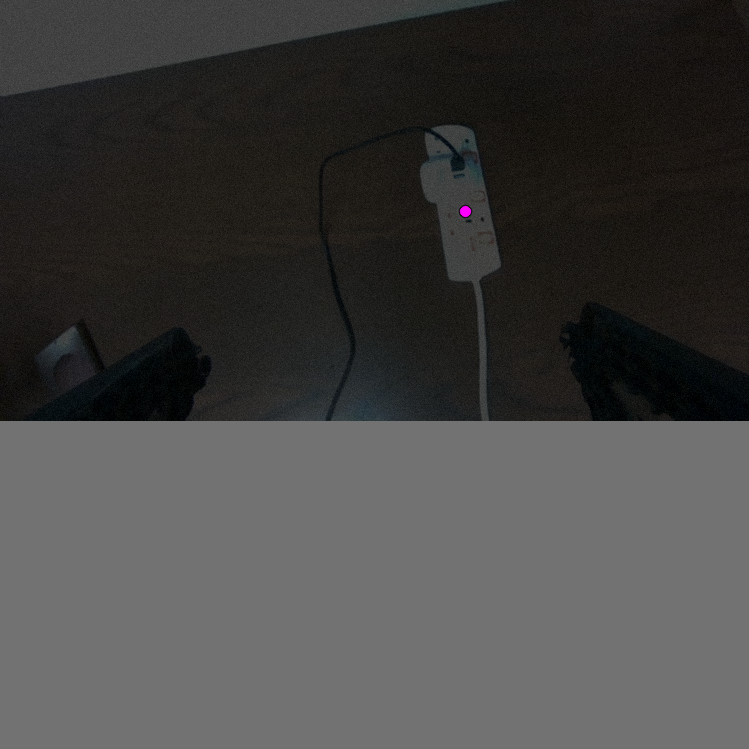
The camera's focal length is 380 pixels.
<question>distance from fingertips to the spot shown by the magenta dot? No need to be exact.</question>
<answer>It measures 40 cm.</answer>
